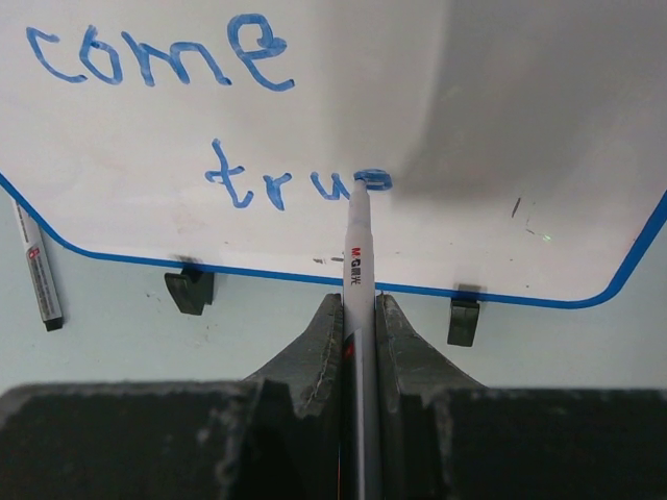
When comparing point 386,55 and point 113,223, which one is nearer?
point 386,55

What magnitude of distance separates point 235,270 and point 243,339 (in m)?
0.047

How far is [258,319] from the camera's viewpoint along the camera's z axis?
271mm

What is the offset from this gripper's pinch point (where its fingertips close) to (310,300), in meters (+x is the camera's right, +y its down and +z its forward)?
(-0.023, 0.011, 0.114)

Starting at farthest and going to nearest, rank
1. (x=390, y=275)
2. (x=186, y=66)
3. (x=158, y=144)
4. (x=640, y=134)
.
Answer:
1. (x=390, y=275)
2. (x=158, y=144)
3. (x=186, y=66)
4. (x=640, y=134)

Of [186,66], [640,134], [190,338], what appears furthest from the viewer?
[190,338]

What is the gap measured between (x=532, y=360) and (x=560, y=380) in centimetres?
1.8

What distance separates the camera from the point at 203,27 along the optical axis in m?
0.142

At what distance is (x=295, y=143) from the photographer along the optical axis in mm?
171

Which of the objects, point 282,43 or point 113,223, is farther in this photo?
point 113,223

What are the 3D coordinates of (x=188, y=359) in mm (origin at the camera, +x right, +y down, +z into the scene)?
(-90, 68, 284)

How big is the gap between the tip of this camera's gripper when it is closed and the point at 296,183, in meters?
0.065

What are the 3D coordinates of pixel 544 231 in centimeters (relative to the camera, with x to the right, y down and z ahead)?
(8.6, -0.7, 17.6)

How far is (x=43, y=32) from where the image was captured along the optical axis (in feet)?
0.518

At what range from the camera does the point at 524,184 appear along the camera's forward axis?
0.527 ft

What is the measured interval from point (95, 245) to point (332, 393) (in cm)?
22.7

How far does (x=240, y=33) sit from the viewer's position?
14.1cm

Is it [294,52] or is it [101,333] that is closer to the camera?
[294,52]

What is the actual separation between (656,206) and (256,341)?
8.39 inches

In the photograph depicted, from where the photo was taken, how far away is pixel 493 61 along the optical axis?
0.423ft

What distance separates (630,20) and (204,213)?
18.0 cm

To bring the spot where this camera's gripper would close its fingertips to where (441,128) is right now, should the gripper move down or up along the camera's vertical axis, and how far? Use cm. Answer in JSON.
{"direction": "up", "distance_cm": 5.9}

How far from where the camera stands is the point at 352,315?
0.124 meters

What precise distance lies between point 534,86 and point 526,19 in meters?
0.021

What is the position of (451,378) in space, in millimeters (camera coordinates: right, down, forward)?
(21, 23, 78)

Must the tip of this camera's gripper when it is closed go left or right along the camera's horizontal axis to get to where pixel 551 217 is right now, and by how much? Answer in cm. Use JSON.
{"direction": "right", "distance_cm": 7.6}

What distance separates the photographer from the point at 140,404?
0.035 meters
